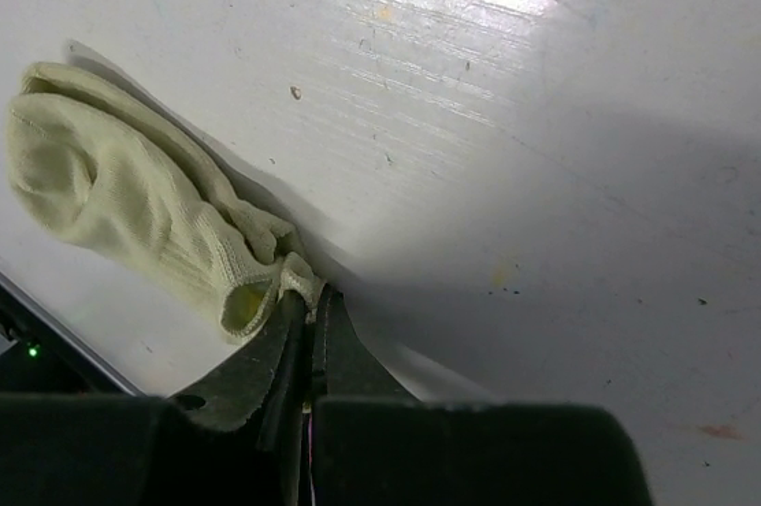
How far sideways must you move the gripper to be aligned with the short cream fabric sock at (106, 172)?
63 mm left
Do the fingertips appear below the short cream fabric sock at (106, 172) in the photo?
yes
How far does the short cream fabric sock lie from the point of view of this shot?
160 mm
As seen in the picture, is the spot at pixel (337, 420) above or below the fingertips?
below
